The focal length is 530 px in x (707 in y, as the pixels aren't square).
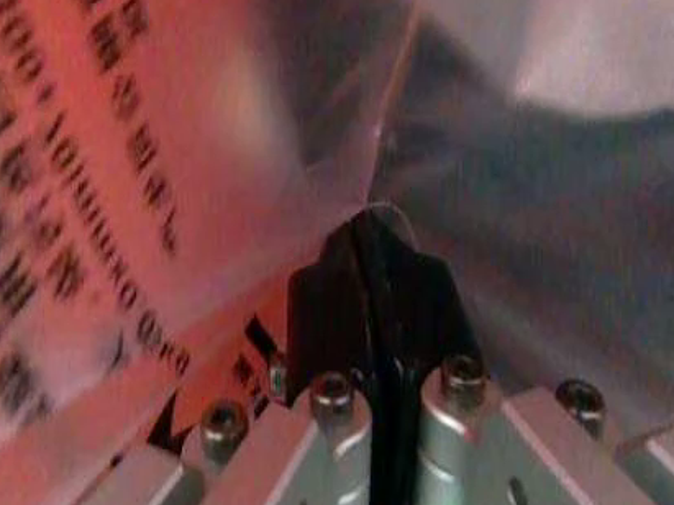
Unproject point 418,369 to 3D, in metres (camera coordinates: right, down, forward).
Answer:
(0.015, 0.016, 0.098)

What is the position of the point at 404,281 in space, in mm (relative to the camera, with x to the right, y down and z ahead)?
(14, 5, 116)

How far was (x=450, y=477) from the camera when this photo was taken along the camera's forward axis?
0.092 metres

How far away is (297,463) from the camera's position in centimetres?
7.3

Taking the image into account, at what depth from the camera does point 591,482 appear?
0.224 ft

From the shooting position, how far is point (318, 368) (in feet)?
0.323

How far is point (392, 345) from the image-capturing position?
101mm

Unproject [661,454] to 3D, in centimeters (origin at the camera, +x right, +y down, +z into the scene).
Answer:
(4.5, 2.1, 7.6)

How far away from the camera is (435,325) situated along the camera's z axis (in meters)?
0.107

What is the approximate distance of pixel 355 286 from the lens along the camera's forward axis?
11.4 cm

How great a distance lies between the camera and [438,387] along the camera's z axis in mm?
94

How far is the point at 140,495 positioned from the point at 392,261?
0.068 meters

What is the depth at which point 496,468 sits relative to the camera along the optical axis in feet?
0.273
